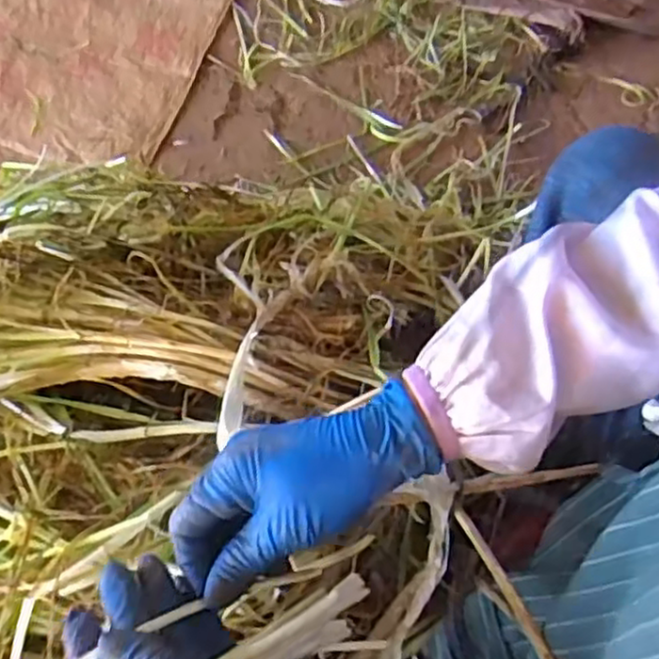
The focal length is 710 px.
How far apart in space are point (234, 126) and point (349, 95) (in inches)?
7.75

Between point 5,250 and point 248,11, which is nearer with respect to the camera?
point 5,250

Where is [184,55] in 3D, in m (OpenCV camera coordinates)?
(-0.253, -0.478, 1.199)

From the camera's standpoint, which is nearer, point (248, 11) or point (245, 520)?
point (245, 520)

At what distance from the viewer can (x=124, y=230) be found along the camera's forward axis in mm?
593

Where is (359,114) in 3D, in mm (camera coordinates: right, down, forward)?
(48, -348, 1111)

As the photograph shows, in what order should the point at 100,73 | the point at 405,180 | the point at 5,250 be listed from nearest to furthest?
the point at 5,250 < the point at 405,180 < the point at 100,73

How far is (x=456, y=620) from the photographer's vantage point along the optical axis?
44.8 centimetres

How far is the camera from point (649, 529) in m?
0.324

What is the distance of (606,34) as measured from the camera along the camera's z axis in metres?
1.132

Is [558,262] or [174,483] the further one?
[174,483]

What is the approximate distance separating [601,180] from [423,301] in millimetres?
170

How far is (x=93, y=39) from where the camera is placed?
1.230 m

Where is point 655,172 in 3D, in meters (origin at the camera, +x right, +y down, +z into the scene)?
(0.240, -0.115, 0.501)

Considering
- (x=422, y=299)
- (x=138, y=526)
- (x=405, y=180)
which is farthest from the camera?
(x=405, y=180)

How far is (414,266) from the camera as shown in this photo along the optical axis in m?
0.588

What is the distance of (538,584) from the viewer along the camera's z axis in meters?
0.414

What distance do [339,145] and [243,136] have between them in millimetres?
152

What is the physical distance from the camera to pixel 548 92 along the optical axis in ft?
3.650

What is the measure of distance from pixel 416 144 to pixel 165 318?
2.300ft

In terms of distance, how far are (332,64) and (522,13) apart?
35.0 centimetres

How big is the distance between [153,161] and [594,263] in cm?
85.6

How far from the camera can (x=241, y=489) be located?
347mm
